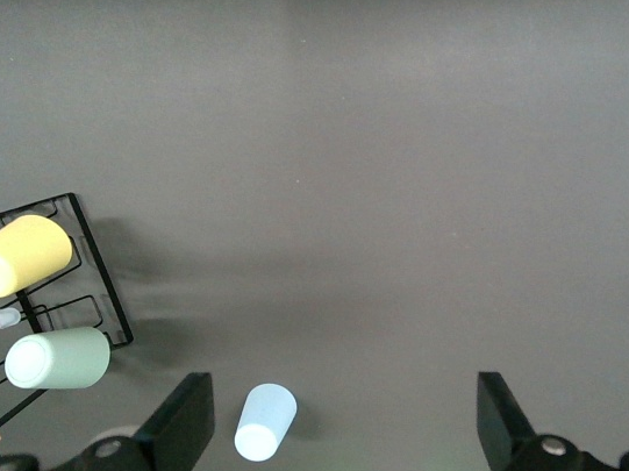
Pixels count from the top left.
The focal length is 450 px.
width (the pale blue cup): 2.6 inches
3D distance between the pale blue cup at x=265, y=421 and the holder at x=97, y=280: 12.1 inches
